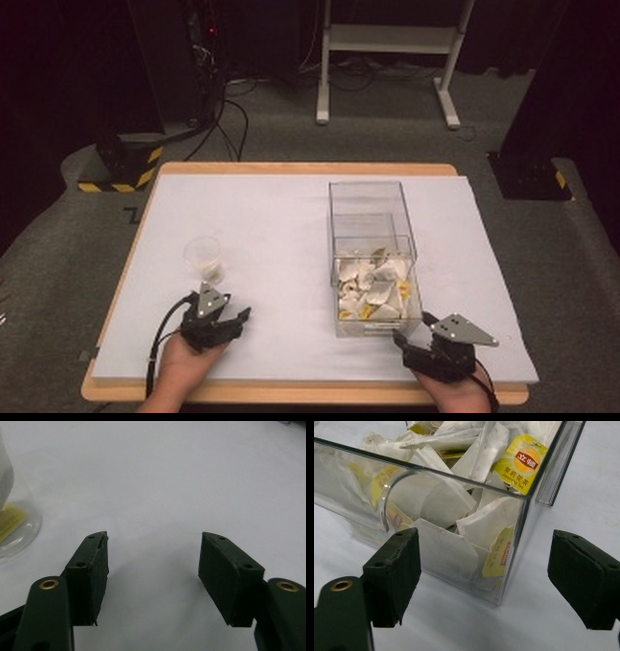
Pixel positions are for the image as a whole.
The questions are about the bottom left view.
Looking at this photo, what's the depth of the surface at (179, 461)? Roughly 17.2 centimeters.
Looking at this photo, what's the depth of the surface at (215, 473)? Roughly 16.6 centimeters.
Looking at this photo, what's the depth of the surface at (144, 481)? Roughly 15.7 centimeters.
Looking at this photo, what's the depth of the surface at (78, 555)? Roughly 7.5 centimeters.
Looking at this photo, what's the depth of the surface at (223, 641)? Roughly 10.1 centimeters.
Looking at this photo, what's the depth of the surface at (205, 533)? Roughly 9.6 centimeters.
